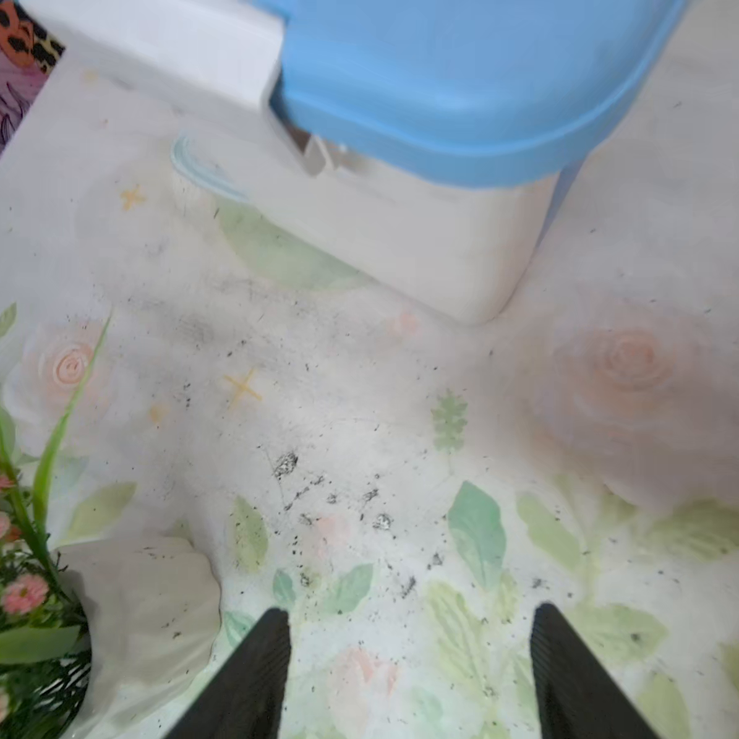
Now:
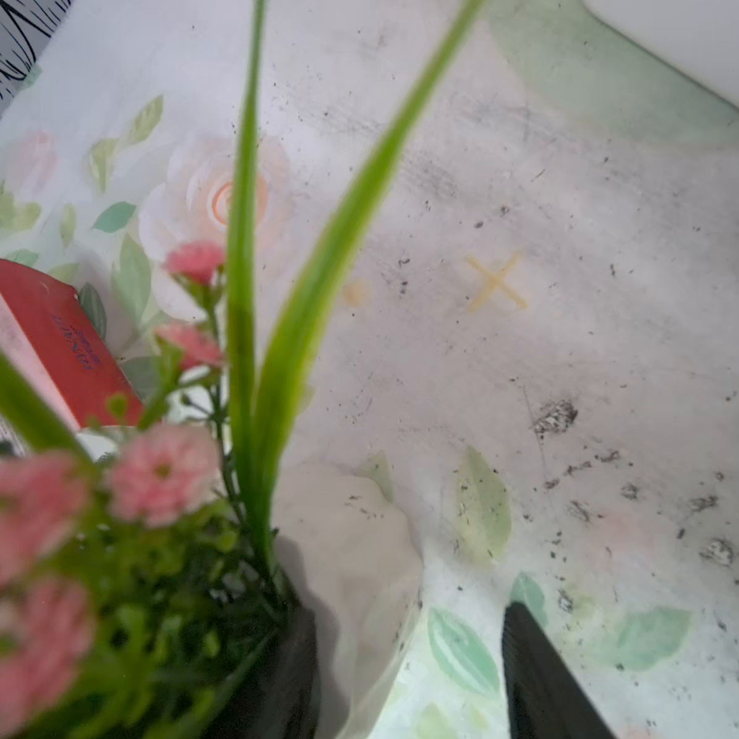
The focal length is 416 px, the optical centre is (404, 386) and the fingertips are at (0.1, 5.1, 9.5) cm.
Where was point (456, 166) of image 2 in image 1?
[212, 320]
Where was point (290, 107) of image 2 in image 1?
[105, 298]
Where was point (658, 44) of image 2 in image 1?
[304, 240]
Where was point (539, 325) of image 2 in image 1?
[270, 409]
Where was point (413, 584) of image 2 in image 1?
[215, 600]
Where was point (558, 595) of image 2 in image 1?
[300, 577]
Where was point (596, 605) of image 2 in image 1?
[322, 577]
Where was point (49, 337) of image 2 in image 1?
out of view
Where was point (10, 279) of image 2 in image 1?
out of view
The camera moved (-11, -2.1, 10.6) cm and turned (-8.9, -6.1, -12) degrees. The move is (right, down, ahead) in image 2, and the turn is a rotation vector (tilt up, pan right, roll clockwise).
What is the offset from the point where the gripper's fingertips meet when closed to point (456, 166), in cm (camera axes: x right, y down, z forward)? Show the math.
Same point in image 1: (212, 320)
Lens distortion: small
Without the rotation = (212, 320) rotated by (8.9, 6.1, 12) degrees = (280, 221)
Shift in x = 280 - 456 = -176 px
Pixels from centre = 280 - 404 = -124 px
Depth = (focal length * move right - pixels from centre * move ahead) / shift = (416 * (-11) - (-124) * 10.6) / (-176) = (-4576 - (-1314.4)) / (-176) = -3261.6 / (-176) = 18.5 cm
Right of the camera ~ 2.3 cm
Down from the camera ~ -9.2 cm
From the fingertips = (right, down, depth) - fingertips = (2.3, -9.2, 18.5) - (0.1, 5.1, 9.5) = (2.2, -14.3, 9.0) cm
Would closing now pinch that exact spot? no
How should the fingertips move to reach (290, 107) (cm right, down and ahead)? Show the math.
Same point in image 1: (105, 298)
Lens distortion: small
Without the rotation = (105, 298) rotated by (8.9, 6.1, 12) degrees = (184, 180)
Shift in x = 184 - 290 = -106 px
Pixels from centre = 184 - 404 = -220 px
Depth = (focal length * move right - pixels from centre * move ahead) / shift = (416 * (-11) - (-220) * 10.6) / (-106) = (-4576 - (-2332)) / (-106) = -2244 / (-106) = 21.2 cm
Right of the camera ~ -5.8 cm
Down from the camera ~ -13.3 cm
From the fingertips = (right, down, depth) - fingertips = (-5.8, -13.3, 21.2) - (0.1, 5.1, 9.5) = (-5.9, -18.4, 11.7) cm
Would closing now pinch that exact spot? no
